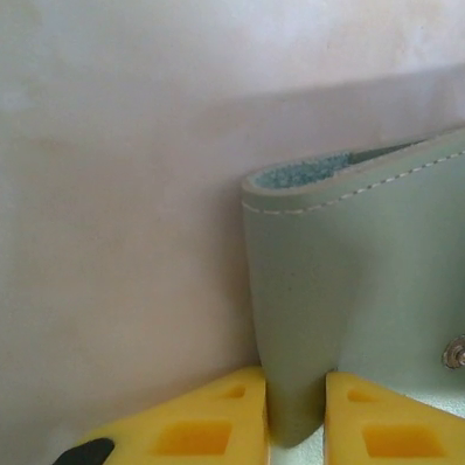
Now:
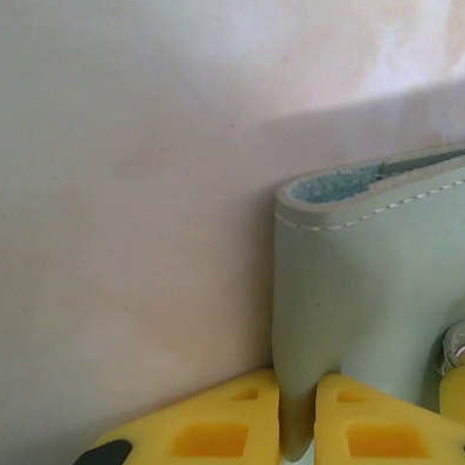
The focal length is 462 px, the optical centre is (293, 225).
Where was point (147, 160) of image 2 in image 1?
[218, 124]
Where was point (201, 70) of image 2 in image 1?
[261, 52]
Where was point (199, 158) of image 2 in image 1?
[258, 126]
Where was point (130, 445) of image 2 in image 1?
on the gripper
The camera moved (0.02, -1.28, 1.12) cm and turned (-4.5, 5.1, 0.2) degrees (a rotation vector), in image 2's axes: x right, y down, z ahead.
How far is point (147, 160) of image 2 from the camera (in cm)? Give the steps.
Match in image 1: (218, 124)
Lens distortion: small
Without the rotation = (218, 124) rotated by (4.5, -5.1, -0.2) degrees = (173, 83)
Disparity in y = 83 - 160 = -77 px
Pixels from centre = 83 - 225 = -142 px
Depth = (focal length * move down - pixels from centre * move ahead) / disparity = (462 * (-1.28) - (-142) * 1.12) / (-77) = (-591.36 - (-159.04)) / (-77) = -432.32 / (-77) = 5.6 cm
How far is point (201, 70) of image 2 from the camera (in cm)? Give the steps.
Match in image 1: (261, 52)
Lens distortion: small
Without the rotation = (261, 52) rotated by (4.5, -5.1, -0.2) degrees = (217, 7)
Disparity in y = 7 - 70 = -63 px
Pixels from centre = 7 - 225 = -218 px
Depth = (focal length * move down - pixels from centre * move ahead) / disparity = (462 * (-1.28) - (-218) * 1.12) / (-63) = (-591.36 - (-244.16)) / (-63) = -347.2 / (-63) = 5.5 cm
